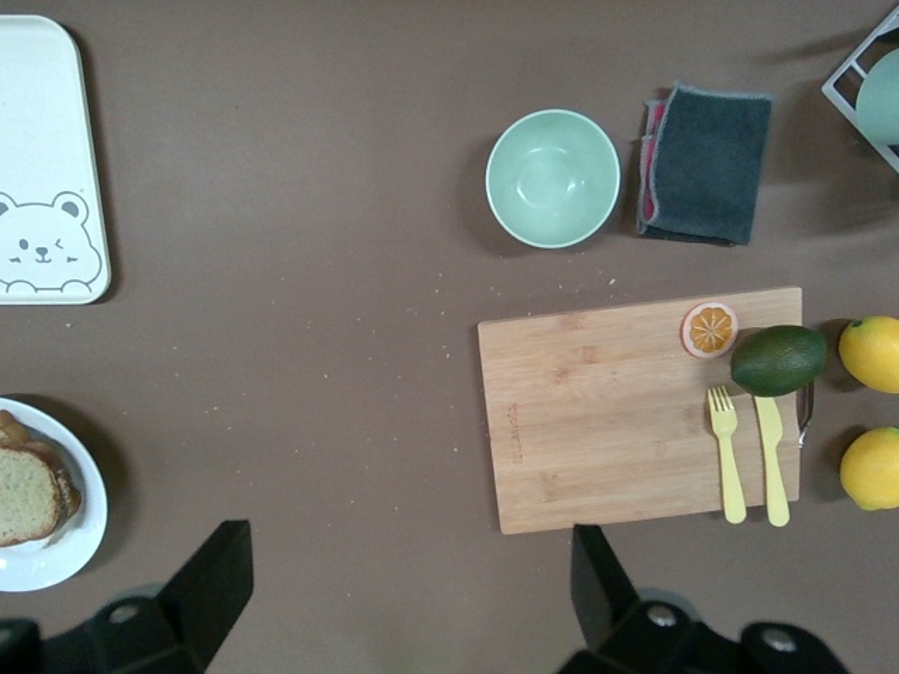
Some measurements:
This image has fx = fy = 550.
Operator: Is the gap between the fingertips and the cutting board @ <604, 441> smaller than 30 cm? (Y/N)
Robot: N
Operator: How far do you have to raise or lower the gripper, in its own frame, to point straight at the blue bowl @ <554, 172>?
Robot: 17.8 cm up
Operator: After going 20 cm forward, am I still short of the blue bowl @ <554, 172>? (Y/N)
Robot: Y
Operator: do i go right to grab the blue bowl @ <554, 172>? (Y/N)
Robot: Y
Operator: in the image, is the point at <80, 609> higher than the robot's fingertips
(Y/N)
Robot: N
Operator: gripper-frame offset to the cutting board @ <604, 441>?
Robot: 17.6 cm to the right / 9.6 cm down / 40.3 cm forward
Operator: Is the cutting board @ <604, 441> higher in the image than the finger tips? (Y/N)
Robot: Y
